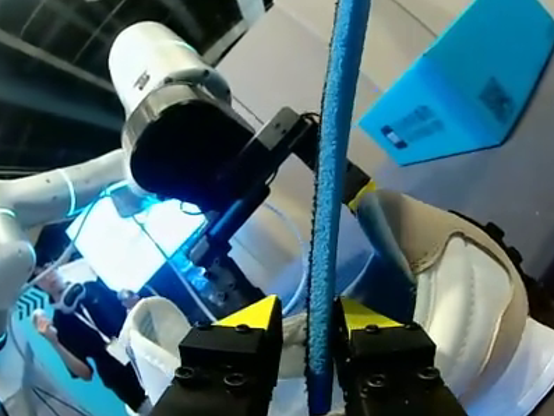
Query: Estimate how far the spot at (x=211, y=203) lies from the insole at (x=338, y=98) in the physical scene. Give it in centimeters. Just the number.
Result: 14.7
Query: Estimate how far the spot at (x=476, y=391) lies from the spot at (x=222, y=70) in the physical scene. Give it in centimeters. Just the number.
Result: 209.6
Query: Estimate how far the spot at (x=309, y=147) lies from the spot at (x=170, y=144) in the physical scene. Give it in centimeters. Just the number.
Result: 8.7
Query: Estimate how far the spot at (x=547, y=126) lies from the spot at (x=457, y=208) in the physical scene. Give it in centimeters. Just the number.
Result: 13.8
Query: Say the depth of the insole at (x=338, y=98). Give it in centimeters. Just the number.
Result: 7.0
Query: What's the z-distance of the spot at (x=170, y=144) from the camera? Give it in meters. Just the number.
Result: 0.157
